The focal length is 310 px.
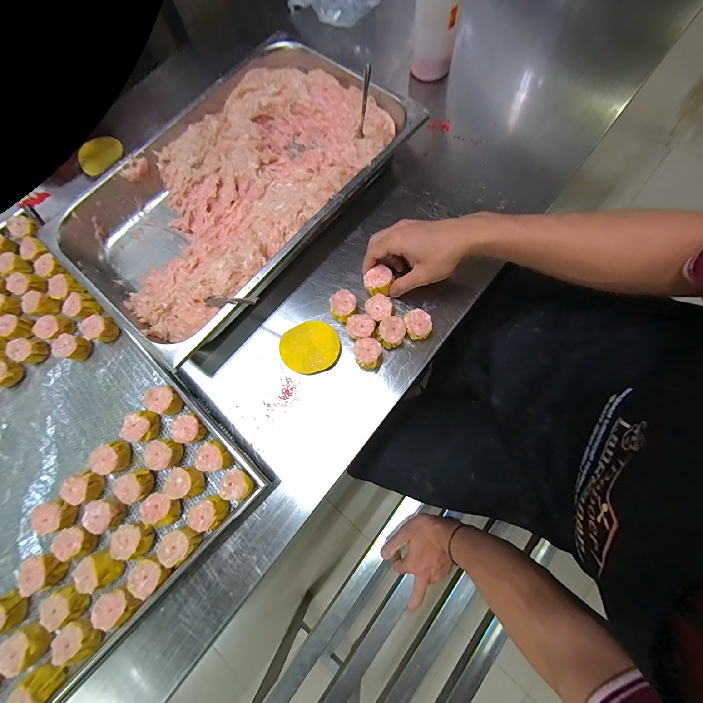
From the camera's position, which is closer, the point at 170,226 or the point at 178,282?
the point at 178,282

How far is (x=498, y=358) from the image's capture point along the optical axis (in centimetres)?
49.2

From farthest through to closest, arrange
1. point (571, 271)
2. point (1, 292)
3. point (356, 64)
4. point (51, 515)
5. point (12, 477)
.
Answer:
point (356, 64) > point (1, 292) > point (12, 477) > point (51, 515) > point (571, 271)

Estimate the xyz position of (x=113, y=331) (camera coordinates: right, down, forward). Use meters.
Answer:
(-0.342, -0.029, 0.445)

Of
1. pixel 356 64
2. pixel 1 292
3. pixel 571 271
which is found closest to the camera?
pixel 571 271

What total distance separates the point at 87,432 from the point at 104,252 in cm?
28.5

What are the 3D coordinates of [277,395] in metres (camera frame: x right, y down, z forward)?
(-0.103, 0.061, 0.431)

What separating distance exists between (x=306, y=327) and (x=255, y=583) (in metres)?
0.32

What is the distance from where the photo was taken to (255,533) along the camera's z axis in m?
0.38

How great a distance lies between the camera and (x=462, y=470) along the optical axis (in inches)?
18.11

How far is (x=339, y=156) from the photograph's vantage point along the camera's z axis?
0.46 meters

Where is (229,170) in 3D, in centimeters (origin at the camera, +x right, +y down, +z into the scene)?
(-19.4, -28.7, 49.0)

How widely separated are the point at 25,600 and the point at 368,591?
82.1 centimetres

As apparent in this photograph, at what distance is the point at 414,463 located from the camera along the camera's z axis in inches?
19.52

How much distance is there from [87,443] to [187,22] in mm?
1282

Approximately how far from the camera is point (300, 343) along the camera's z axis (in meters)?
0.43

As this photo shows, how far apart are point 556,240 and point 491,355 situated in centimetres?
21.6

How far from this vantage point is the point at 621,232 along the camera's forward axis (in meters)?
0.30

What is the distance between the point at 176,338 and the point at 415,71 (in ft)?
2.05

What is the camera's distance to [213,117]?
51.2cm

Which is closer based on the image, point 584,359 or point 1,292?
point 584,359

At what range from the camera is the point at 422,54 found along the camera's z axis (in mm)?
538
